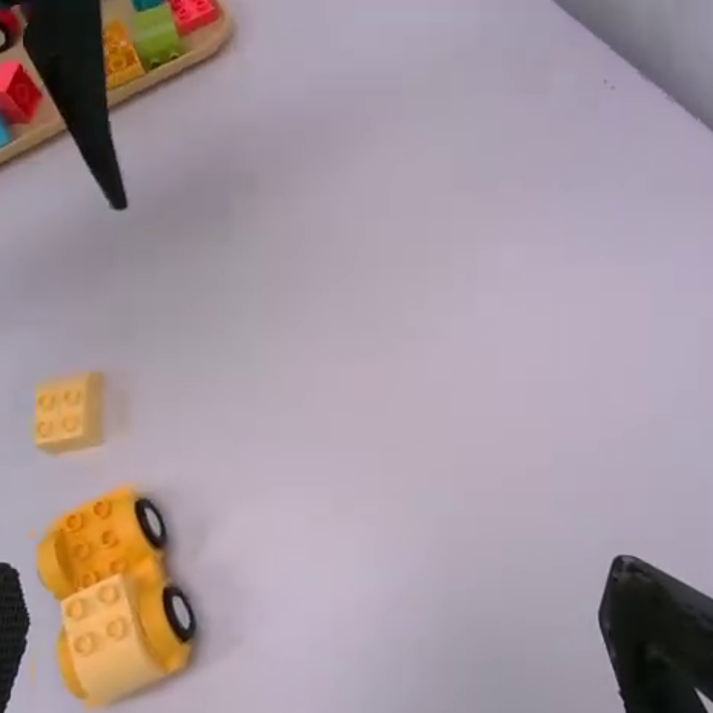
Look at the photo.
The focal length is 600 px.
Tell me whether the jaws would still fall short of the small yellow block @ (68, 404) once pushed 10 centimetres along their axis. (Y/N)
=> Y
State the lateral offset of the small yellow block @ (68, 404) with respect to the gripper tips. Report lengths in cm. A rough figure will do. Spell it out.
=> fourteen centimetres to the left
